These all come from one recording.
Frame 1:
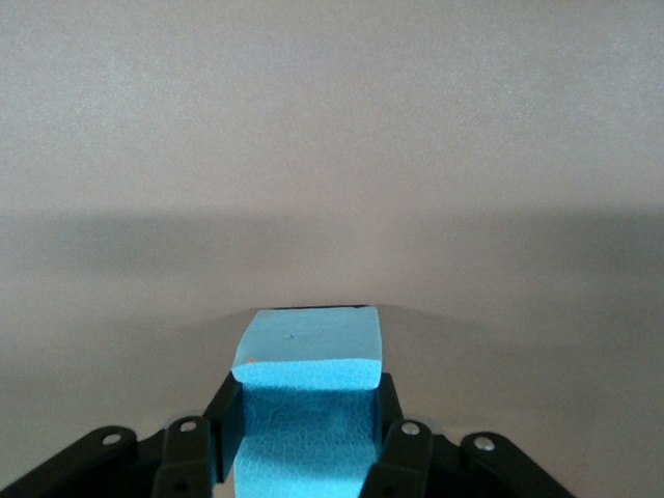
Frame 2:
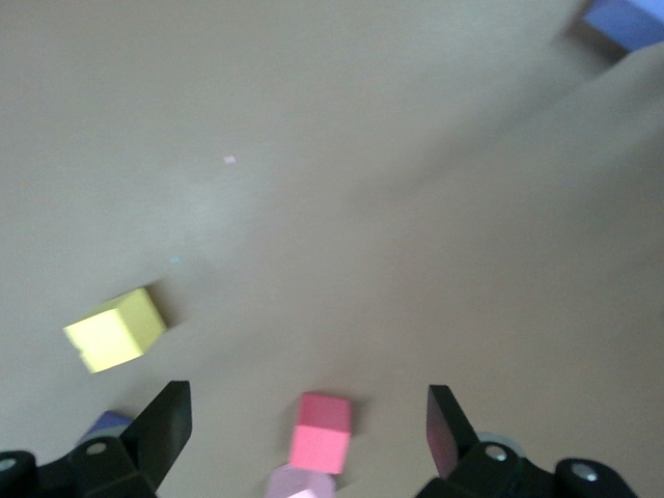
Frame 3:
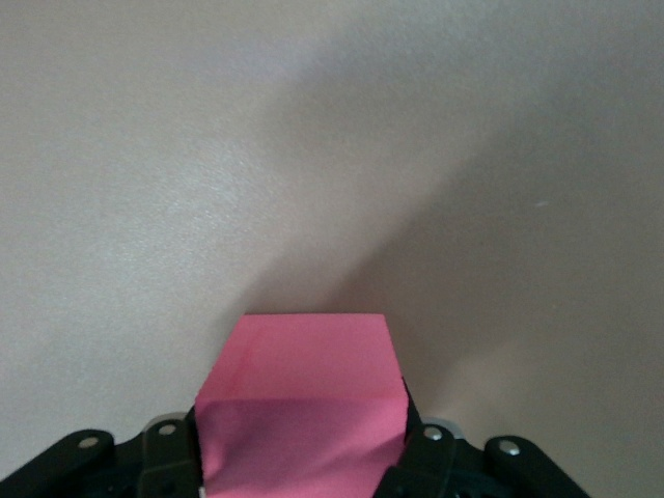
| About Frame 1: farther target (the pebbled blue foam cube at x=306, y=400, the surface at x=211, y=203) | the surface at x=211, y=203 |
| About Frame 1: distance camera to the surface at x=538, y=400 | 0.214 m |
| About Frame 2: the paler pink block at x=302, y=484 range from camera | 0.488 m |
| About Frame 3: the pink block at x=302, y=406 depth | 0.111 m |
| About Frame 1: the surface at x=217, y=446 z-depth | 0.121 m |
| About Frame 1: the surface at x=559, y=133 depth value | 0.184 m |
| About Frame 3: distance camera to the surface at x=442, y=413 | 0.180 m |
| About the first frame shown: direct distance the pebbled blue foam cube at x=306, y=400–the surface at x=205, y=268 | 0.092 m |
